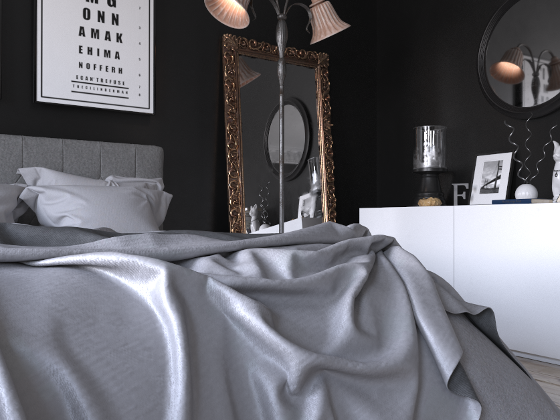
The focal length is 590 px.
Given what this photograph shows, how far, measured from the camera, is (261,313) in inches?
56.9

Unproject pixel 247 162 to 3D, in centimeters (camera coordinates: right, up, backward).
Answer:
(-25, 36, -449)

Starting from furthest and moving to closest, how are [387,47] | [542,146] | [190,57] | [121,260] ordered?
[387,47] → [190,57] → [542,146] → [121,260]

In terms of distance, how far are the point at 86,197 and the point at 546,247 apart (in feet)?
8.31

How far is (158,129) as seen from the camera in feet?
13.9

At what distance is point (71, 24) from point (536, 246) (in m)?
3.16

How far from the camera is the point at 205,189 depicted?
442 cm

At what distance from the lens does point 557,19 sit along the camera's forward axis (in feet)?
12.6

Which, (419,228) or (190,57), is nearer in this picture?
(419,228)

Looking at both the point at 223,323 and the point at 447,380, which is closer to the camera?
the point at 223,323

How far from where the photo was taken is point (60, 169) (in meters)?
3.71

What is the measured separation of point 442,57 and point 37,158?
309 cm

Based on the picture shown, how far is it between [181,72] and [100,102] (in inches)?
26.1

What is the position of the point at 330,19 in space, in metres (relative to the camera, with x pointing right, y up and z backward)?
(0.35, 1.32, -4.14)

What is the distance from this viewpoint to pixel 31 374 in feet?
3.84

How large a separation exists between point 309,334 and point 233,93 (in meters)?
3.19

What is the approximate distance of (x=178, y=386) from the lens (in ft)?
4.15

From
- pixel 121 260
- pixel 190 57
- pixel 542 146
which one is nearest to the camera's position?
pixel 121 260

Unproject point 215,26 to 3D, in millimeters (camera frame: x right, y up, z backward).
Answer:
(-481, 1376, -4488)

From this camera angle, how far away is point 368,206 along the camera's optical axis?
5284mm

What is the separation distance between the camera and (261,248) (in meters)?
1.79

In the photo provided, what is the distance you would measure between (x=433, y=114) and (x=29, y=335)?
410cm

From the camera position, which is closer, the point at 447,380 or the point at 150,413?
the point at 150,413
